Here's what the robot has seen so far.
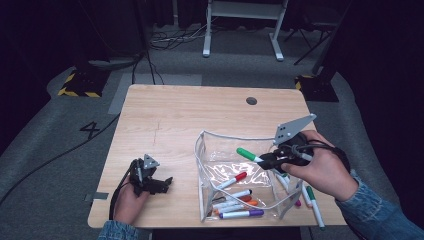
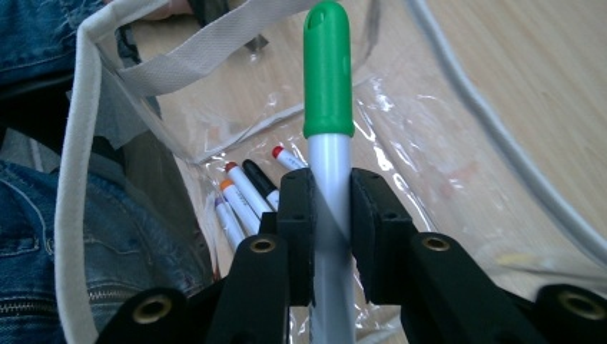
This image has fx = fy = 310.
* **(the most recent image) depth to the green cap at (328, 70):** 11 centimetres.
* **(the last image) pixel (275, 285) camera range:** 6 centimetres.
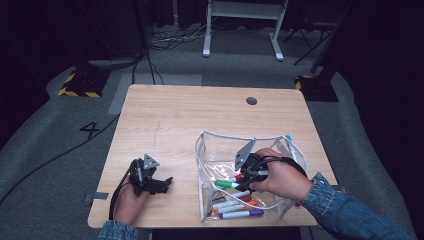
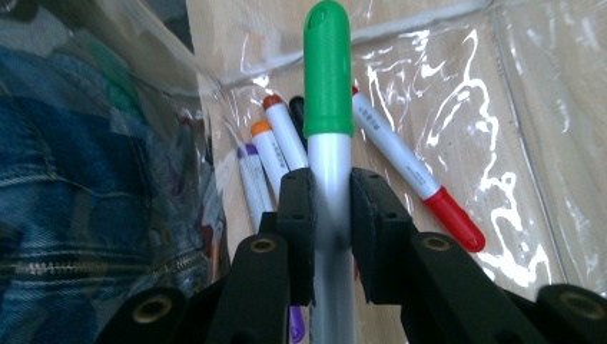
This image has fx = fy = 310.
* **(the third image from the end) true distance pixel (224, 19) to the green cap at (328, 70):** 13 centimetres.
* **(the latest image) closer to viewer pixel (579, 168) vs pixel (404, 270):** Pixel (404, 270).
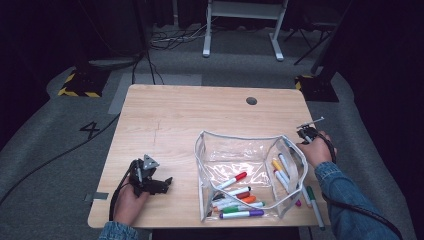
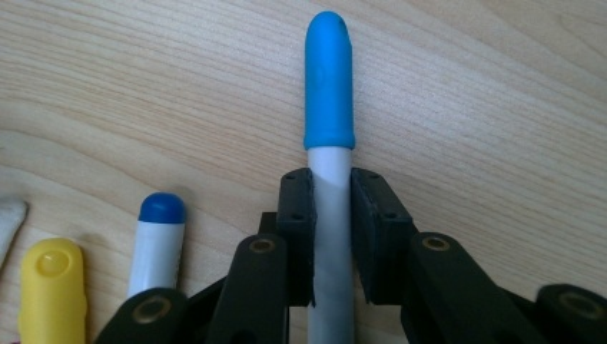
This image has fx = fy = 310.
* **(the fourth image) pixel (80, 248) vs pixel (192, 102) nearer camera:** Pixel (80, 248).
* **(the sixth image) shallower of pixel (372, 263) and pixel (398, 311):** Pixel (372, 263).
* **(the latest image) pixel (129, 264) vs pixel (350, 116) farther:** Pixel (129, 264).
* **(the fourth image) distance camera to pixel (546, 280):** 20 centimetres.
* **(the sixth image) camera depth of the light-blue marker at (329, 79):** 8 centimetres.
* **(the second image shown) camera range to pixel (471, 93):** 13 centimetres.
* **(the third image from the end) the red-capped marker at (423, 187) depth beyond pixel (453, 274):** 14 centimetres.
